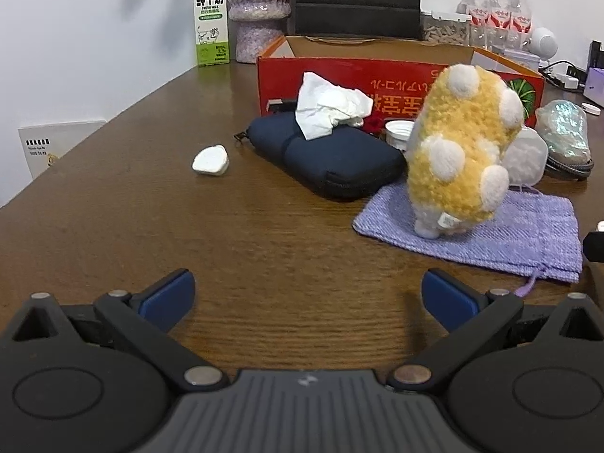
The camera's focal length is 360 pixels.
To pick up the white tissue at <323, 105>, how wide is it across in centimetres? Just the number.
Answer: 5.5
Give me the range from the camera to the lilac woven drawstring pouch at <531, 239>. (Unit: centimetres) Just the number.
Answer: 18.3
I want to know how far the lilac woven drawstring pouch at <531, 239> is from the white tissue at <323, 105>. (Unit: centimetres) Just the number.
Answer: 17.8
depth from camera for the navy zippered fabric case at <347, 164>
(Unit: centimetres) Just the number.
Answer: 23.8
